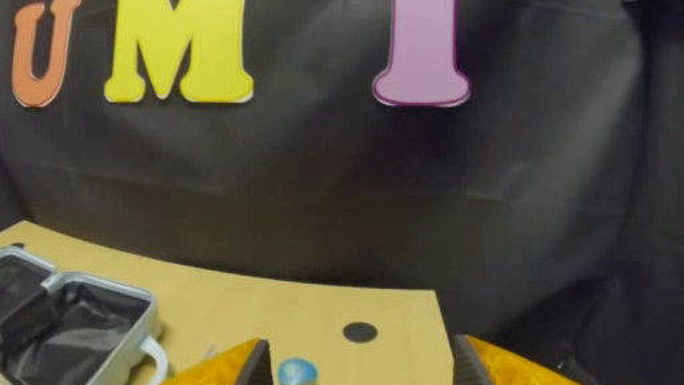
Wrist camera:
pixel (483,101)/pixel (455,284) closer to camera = pixel (483,101)
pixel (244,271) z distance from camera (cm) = 85
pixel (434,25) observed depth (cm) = 65
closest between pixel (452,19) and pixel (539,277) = pixel (452,19)
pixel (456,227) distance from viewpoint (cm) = 76
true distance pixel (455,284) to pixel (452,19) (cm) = 54
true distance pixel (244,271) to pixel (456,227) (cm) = 42
